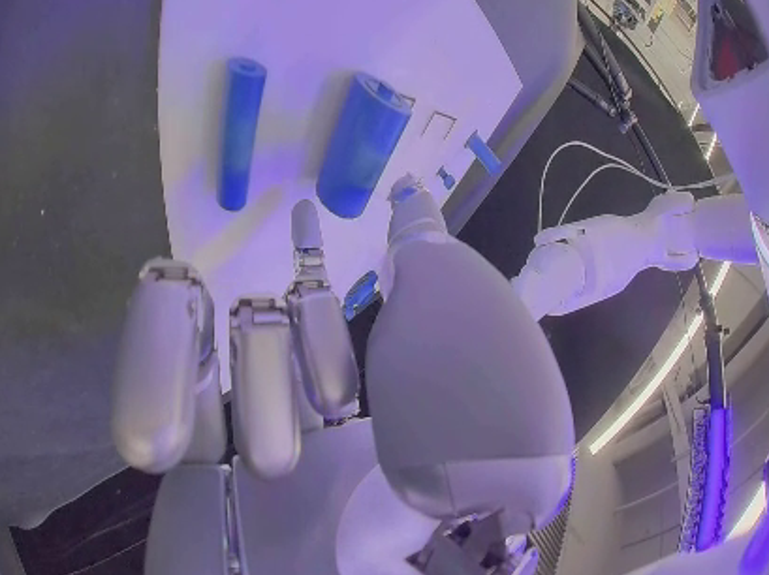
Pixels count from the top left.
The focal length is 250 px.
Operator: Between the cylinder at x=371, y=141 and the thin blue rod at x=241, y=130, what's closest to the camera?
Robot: thin blue rod
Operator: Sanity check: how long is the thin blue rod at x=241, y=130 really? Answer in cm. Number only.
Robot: 5.1
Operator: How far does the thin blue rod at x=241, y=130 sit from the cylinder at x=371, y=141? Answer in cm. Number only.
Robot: 5.8
